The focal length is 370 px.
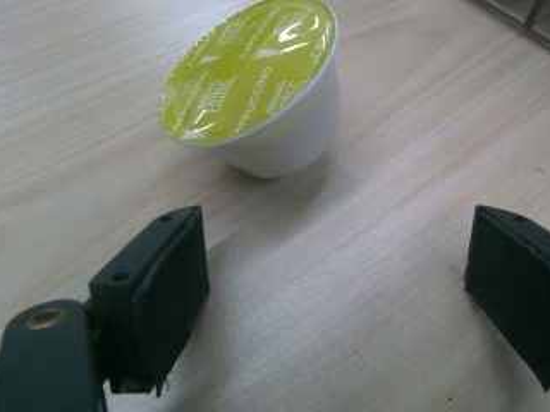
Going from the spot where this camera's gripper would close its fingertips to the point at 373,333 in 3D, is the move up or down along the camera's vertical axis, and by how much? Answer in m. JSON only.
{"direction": "down", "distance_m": 0.027}

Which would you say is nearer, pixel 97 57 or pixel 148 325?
pixel 148 325

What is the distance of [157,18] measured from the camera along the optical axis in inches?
6.70

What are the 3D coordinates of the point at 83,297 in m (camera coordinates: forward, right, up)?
(0.109, -0.054, -0.026)

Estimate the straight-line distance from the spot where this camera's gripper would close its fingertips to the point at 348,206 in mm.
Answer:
11

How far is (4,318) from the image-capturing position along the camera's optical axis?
108 millimetres

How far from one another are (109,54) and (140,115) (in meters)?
0.040

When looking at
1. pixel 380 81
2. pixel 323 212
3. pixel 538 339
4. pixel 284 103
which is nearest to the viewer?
pixel 538 339

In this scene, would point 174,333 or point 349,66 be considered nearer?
point 174,333

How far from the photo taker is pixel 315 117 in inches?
3.89

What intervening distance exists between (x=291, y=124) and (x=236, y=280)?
0.047 m

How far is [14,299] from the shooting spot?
0.361 ft

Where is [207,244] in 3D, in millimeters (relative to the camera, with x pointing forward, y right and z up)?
(115, -20, -12)

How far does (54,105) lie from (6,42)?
0.049m

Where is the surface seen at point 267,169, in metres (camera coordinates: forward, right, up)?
(0.113, -0.002, 0.011)

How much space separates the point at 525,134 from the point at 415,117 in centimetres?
3.9

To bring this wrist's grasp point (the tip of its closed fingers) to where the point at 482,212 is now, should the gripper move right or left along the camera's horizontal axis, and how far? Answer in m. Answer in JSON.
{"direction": "right", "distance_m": 0.030}

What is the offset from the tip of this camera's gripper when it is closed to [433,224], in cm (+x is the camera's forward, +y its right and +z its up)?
(0.0, 3.2, 0.2)

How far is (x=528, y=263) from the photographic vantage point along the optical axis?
0.065 metres

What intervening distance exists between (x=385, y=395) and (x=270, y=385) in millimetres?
29

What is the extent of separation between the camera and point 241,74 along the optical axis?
0.100 m

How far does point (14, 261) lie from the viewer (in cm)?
11.6

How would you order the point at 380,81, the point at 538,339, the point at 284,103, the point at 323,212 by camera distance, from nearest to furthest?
the point at 538,339 → the point at 284,103 → the point at 323,212 → the point at 380,81

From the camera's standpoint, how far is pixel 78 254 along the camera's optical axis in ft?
0.379

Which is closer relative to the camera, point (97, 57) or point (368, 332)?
point (368, 332)

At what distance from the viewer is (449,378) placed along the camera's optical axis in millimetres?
92

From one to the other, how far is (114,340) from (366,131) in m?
0.103
